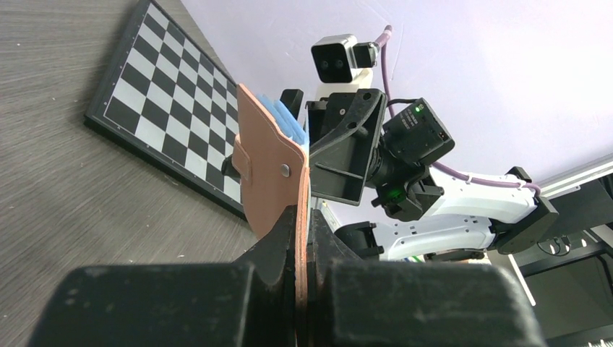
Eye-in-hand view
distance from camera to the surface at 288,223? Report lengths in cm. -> 12 centimetres
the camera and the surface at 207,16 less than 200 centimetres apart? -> yes
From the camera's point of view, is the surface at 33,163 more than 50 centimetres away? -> no
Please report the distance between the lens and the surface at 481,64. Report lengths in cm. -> 67 centimetres
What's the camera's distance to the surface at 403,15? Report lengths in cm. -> 65 centimetres
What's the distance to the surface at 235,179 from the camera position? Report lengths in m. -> 0.49 metres
